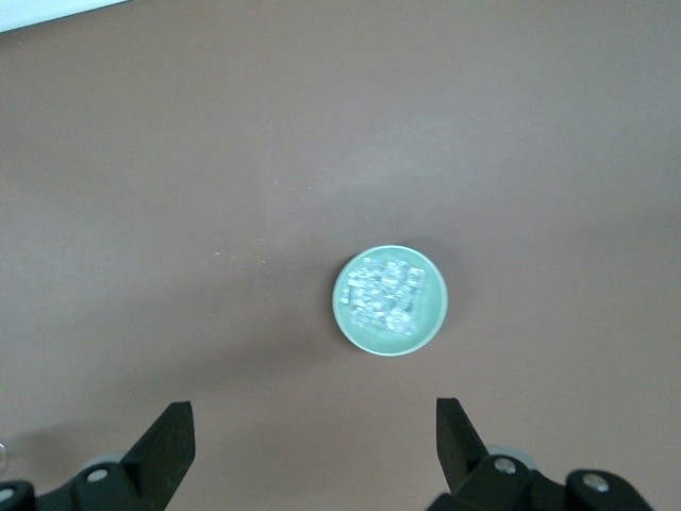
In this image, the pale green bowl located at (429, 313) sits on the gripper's right.
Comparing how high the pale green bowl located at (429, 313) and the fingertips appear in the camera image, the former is higher.
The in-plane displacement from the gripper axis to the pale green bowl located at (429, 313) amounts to 12.2 centimetres to the right and 5.2 centimetres down.
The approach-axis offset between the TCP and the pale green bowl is 34.8 centimetres.
